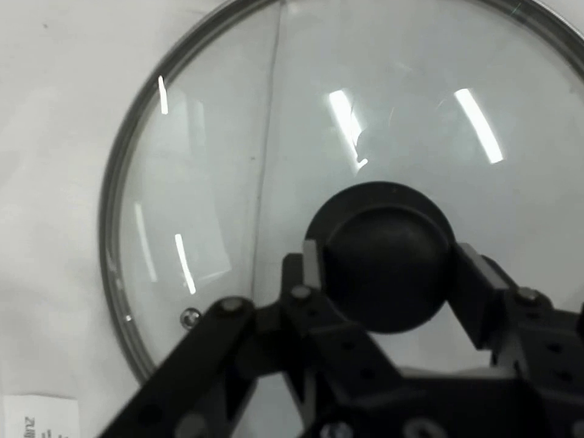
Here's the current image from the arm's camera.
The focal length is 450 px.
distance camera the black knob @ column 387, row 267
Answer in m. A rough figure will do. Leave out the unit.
0.16

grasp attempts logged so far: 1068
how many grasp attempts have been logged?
1068 grasp attempts have been logged so far.

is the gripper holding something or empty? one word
Holding

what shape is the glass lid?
Round, like a disc

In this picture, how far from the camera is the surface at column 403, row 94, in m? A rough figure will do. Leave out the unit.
0.20

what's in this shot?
A black gripper has its fingers around the dark knob of a clear glass lid with a metal rim, on a white surface.

